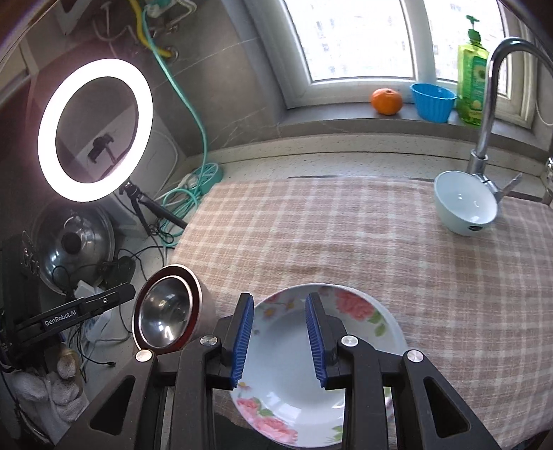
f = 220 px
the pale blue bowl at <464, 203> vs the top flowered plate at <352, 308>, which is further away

The pale blue bowl

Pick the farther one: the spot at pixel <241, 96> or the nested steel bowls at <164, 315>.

The spot at pixel <241, 96>

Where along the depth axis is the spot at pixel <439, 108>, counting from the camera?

324 mm

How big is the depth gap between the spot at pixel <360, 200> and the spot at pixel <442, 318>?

160 mm

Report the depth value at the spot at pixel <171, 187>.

621 mm

